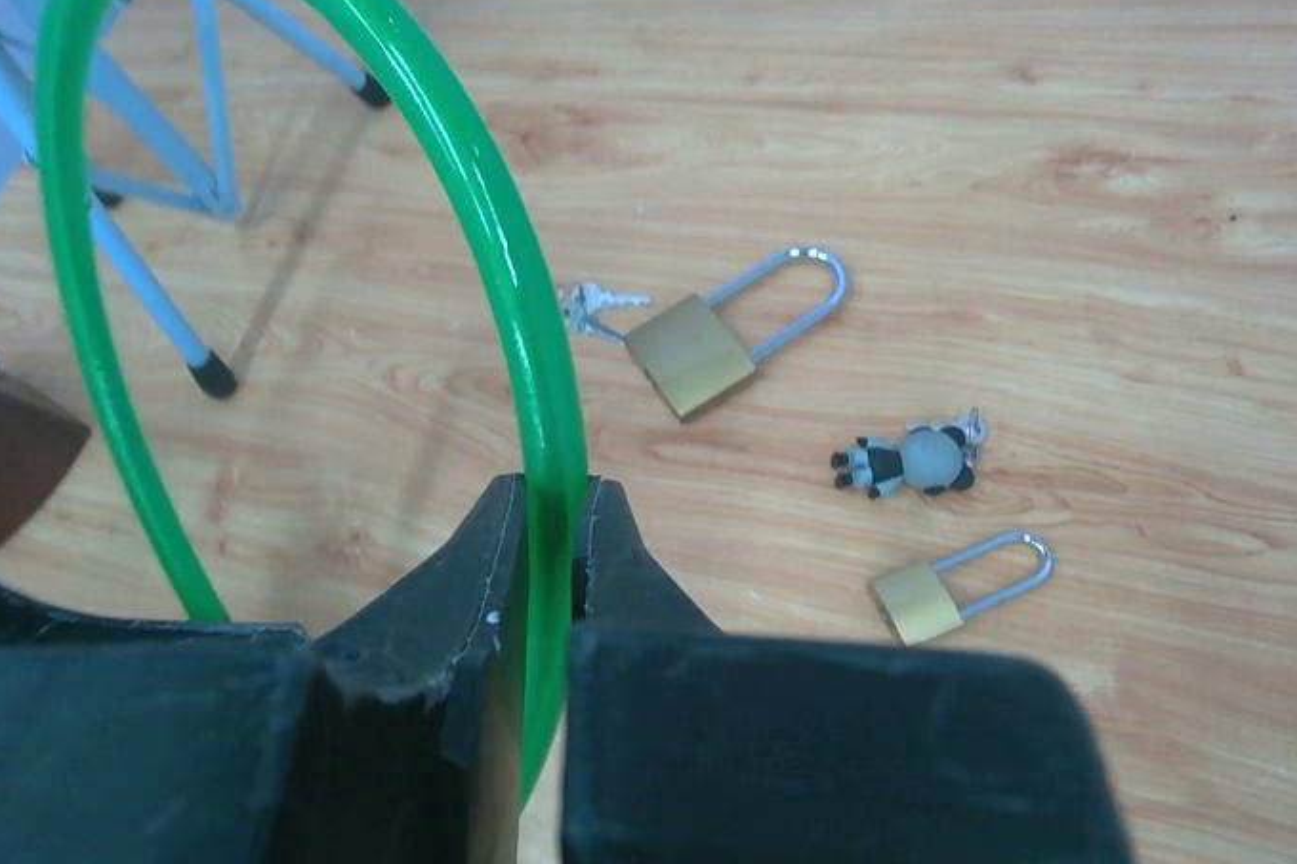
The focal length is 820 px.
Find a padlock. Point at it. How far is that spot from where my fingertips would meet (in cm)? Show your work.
Where the fingertips would meet: at (544, 501), depth ~ 14.9 cm
Padlock: at (695, 359), depth ~ 40.4 cm
Ahead = object depth - fingertip depth = 40.4 - 14.9 = 25.5 cm
Right of the fingertips ~ 6.4 cm
Down from the fingertips ~ -3.9 cm
Straight-line distance = sqrt(ahead**2 + right**2 + down**2) = sqrt(25.5**2 + 6.4**2 + (-3.9)**2) = 26.6 cm
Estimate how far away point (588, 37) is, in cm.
55.0
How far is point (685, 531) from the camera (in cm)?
38.2
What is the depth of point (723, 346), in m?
0.403
